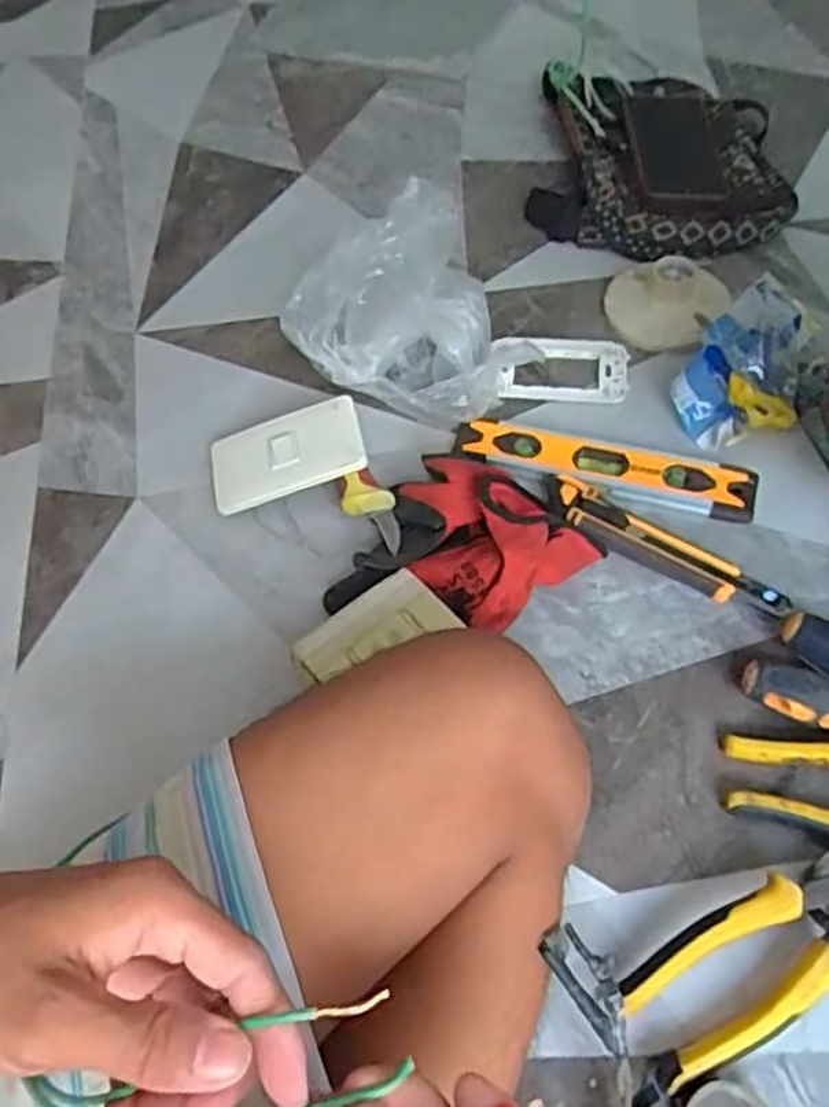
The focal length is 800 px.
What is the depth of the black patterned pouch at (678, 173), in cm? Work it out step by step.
Endpoints: (526, 202), (798, 202)
Real size ≈ 26.3 cm
Apparent size = 798 − 526 = 272 px
Distance = focal length × real size ÷ apparent size = 800 × 26.3 ÷ 272 = 77.4 cm
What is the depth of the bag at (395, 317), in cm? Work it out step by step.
Endpoints: (343, 237), (489, 409)
Real size ≈ 16.8 cm
Apparent size = √((489 − 343)² + (409 − 237)²) = 226 px
Distance = focal length × real size ÷ apparent size = 800 × 16.8 ÷ 226 = 59.5 cm
